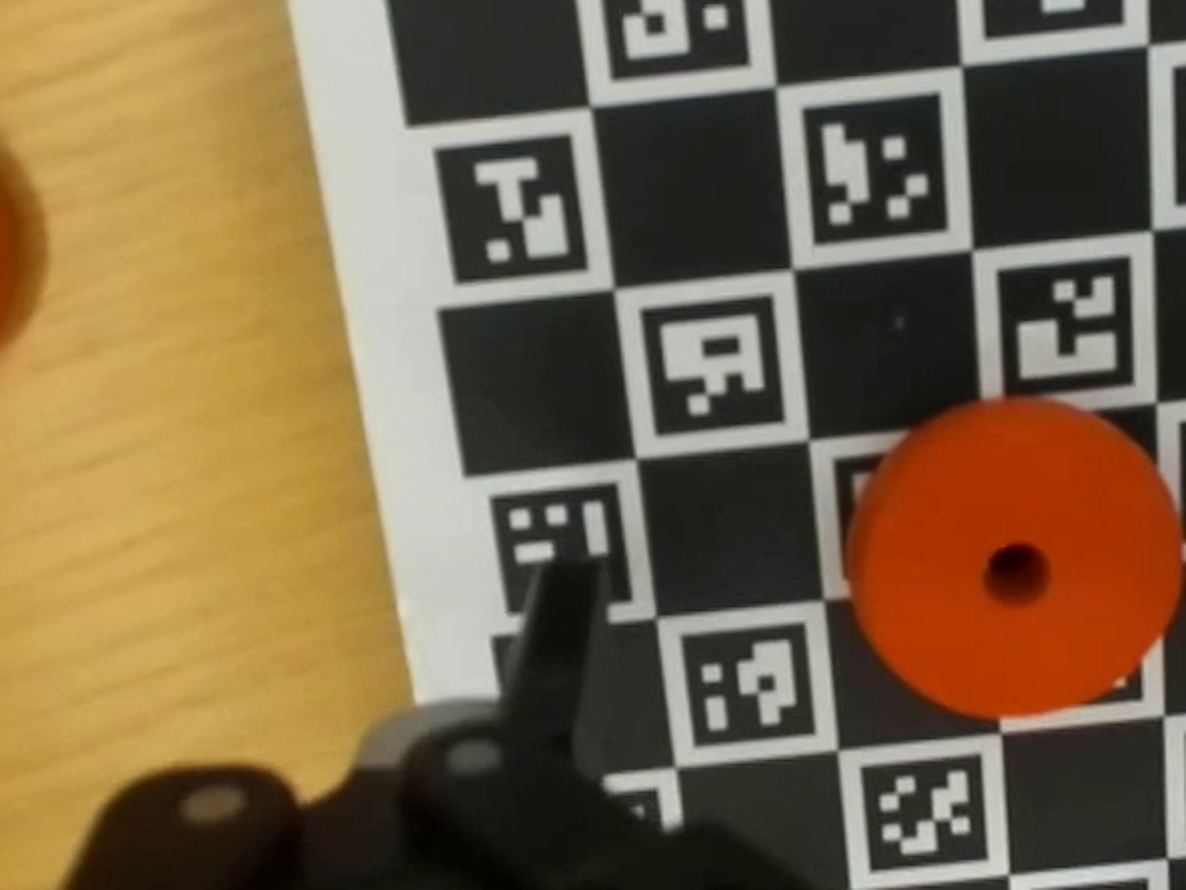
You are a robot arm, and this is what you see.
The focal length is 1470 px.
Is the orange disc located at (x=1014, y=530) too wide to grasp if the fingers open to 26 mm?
yep
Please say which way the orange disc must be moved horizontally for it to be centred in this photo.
left
